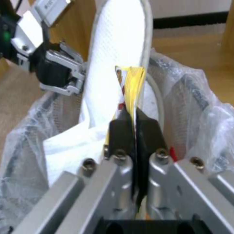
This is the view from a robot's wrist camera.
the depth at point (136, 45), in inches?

6.8 inches

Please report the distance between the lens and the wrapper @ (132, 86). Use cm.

13.1 centimetres

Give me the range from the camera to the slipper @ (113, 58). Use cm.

18.6 centimetres

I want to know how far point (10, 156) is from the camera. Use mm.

185 millimetres

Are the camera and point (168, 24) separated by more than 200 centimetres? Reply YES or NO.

NO

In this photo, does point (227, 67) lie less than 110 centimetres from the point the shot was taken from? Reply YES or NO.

YES

